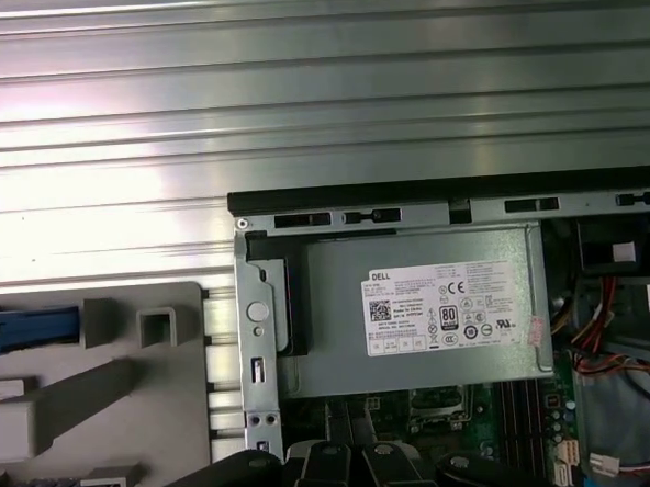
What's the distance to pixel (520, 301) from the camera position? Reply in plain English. It's roughly 21.7 centimetres from the lens.
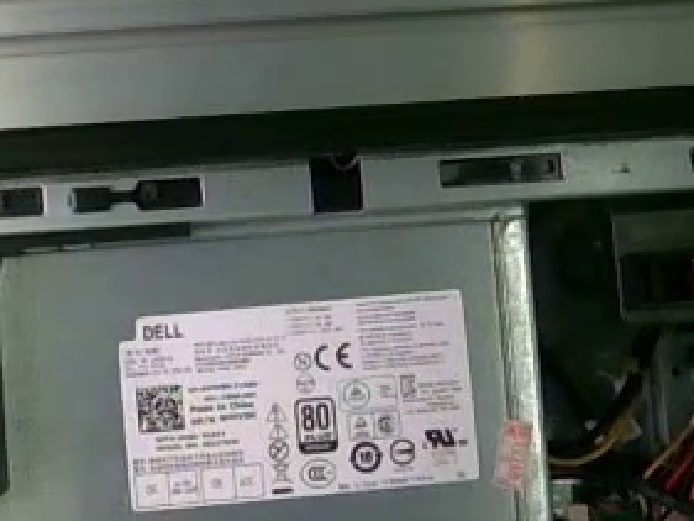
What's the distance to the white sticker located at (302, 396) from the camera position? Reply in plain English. It's roughly 21.7 centimetres from the lens.
